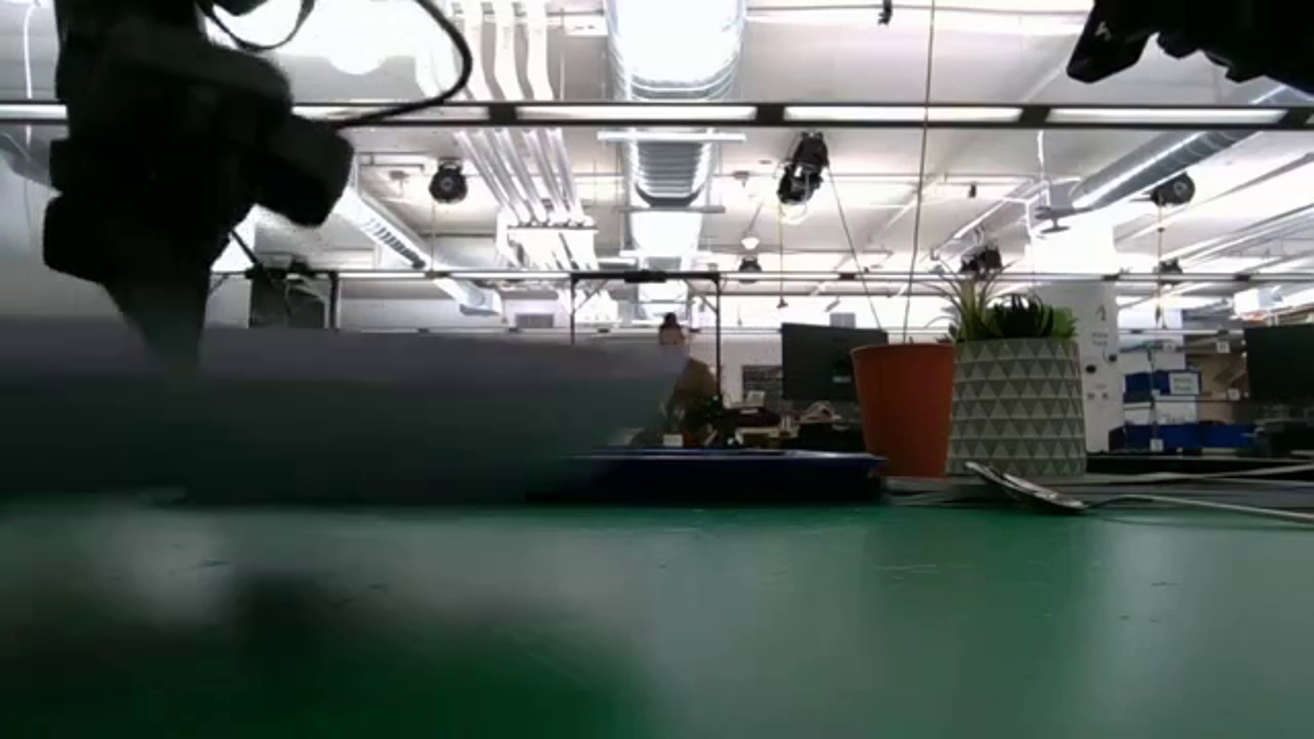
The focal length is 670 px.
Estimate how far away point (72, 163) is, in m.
0.286
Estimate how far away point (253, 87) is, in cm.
24.3
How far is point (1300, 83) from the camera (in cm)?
38.2
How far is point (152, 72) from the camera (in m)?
0.224
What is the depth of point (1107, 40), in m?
0.408
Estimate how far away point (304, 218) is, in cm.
36.1
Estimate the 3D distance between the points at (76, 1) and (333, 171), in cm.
11.4
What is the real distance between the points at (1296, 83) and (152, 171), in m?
0.584
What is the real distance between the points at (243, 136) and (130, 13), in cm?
8.2
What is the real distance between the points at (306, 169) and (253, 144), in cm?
2.4
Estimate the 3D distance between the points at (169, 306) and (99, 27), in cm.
10.5
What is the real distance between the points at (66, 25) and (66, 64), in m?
0.016
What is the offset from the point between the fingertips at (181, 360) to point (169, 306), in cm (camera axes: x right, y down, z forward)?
-0.1, -2.2, -0.6
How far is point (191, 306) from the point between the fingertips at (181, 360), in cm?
2.3
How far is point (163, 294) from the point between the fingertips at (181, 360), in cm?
2.8
